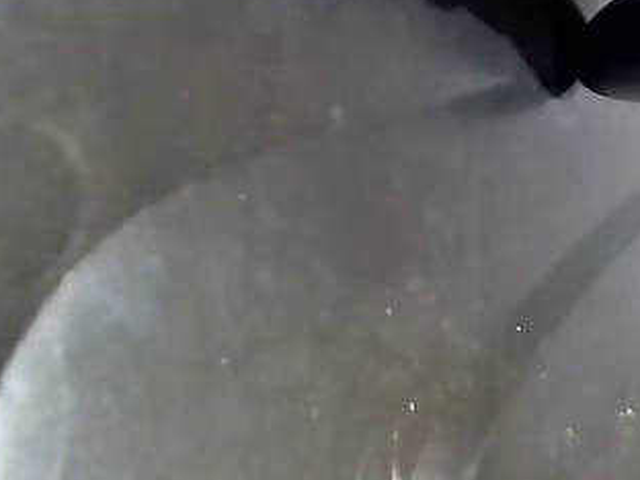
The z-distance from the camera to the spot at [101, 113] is 2.7 inches.
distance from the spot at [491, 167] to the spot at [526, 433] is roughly 1.7 inches
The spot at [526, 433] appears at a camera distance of 3.8 inches.
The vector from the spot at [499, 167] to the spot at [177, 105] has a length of 2.0 inches.
